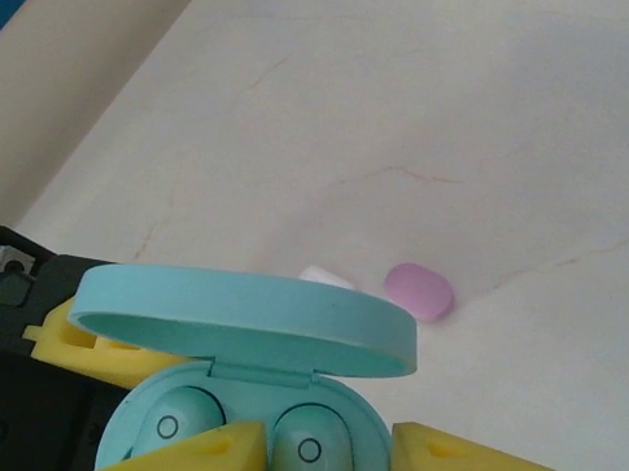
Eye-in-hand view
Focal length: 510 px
**From where the camera is, is the pink earbud at <416, 292> the more distant one compared to pixel <46, 239>? True or false?**
False.

**From where the camera is, is pixel <524, 8> the more distant one compared to pixel <9, 454>? True or false?**
True.

**From where the camera is, is pixel <562, 78> the more distant one compared to pixel <331, 296>? True or false?**
True.

**From where the camera is, is pixel <588, 7> the more distant one compared to pixel <455, 328>? True or false?**
True.

**So how far is pixel <331, 296> from the pink earbud at <416, 292> (cm)? Roughly is fine.**
36 cm.

**Pixel <46, 239> is how far from pixel <588, 7> (cm)? Roughly is fine.**
66 cm.

